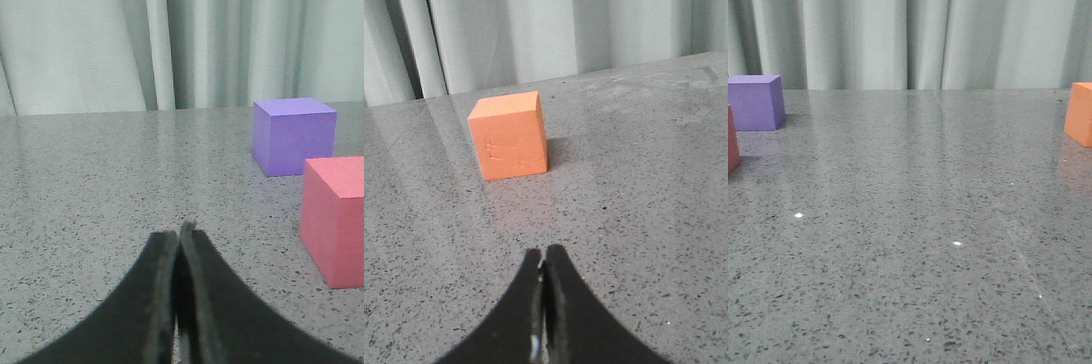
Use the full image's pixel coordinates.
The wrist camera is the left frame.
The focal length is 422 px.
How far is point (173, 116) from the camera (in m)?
0.609
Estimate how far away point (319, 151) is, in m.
0.390
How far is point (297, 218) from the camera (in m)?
0.320
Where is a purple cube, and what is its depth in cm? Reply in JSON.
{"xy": [294, 134], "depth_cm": 38.2}
